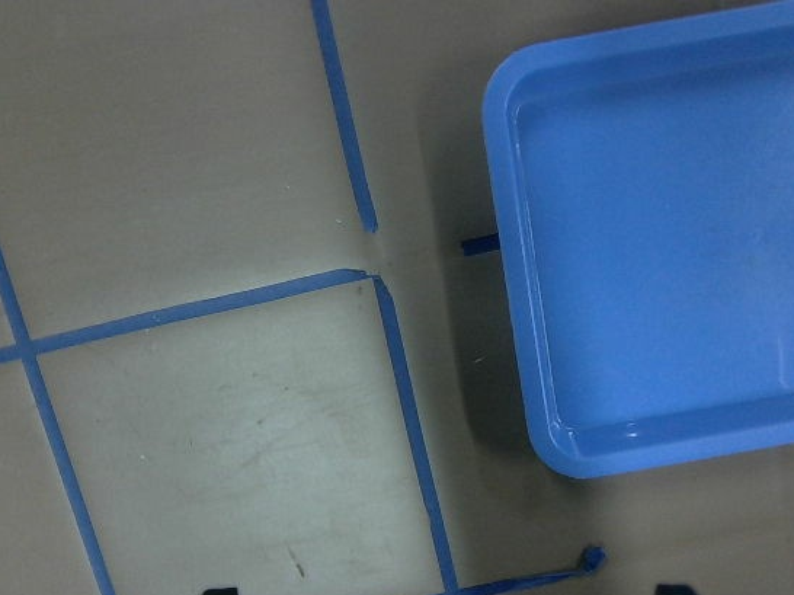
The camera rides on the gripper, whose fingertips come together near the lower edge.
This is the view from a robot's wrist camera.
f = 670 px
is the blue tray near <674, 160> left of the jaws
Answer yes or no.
no

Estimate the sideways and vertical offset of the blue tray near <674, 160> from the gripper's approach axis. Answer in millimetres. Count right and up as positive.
159, 147

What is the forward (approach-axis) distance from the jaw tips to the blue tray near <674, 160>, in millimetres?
284

